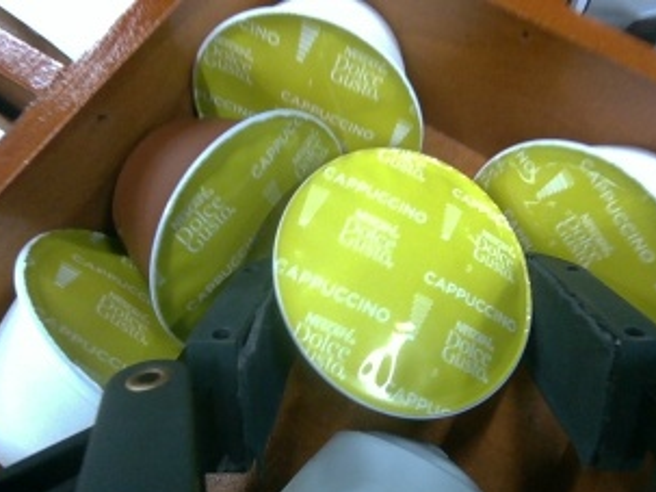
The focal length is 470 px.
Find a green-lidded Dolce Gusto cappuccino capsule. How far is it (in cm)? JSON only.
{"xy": [401, 276], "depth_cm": 7.8}
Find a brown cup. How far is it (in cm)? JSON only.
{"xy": [174, 144], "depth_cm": 8.8}
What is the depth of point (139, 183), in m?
0.087
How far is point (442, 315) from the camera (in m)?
0.078
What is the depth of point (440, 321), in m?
0.077
